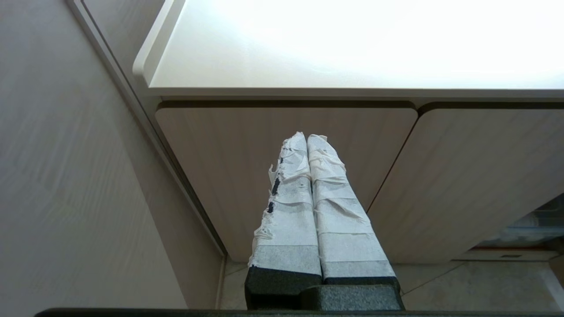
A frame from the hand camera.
[request] Tell me if the point at (382, 94) is farther away than the point at (527, 270). Format: JSON
[reply] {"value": false}
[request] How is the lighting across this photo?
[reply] The white surface at the top is very bright and washed out, while the area below it is dimmer and shaded.
[request] When you look at this photo, can you tell me which of the two, the point at (489, 284) or the point at (66, 113), is positioned farther away from the camera that took it? Format: JSON
[reply] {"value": "point at (489, 284)"}
[request] Tell me the distance from the viewpoint to the shut cabinet doors located at (241, 158). Answer in mm. Roughly is fine. Format: JSON
[reply] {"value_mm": 542}
[request] does the point at (543, 152) sit closer to the lens than the point at (400, 220) does
Format: JSON
[reply] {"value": true}
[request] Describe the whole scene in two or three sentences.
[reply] Two gripper fingers wrapped in frayed white tape point up from the bottom of the view toward pale, wood-look panels that resemble cabinet fronts. Above the panels is a bright white surface with a raised edge on its left, and a plain greyish surface fills the left side. A bit of light-coloured floor shows near the bottom.
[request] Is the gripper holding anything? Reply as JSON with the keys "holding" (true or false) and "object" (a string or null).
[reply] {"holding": false, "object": null}
